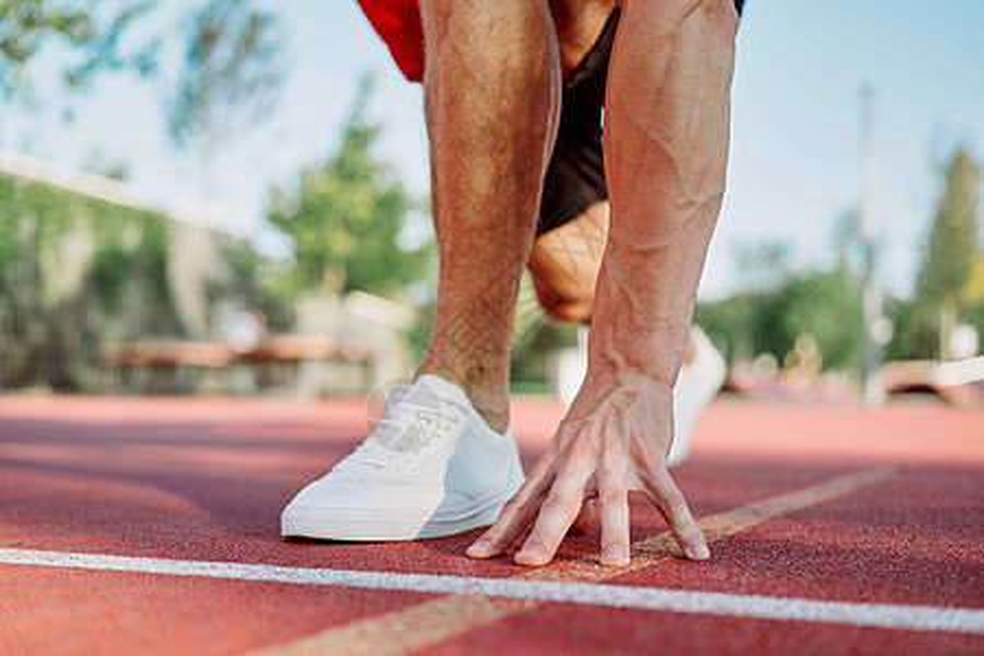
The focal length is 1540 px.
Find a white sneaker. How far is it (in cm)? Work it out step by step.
Position in the image: (414, 473)
Edges: (280, 530), (510, 431)
Size in pixels = √((510 − 280)² + (530 − 431)²) = 250 px
Physical size ≈ 20.0 cm
Depth = focal length × physical size / size in pixels = 1540 × 20.0 / 250 = 123.2 cm
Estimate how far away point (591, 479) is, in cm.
112.3
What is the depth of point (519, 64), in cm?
129.6
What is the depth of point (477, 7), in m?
1.282
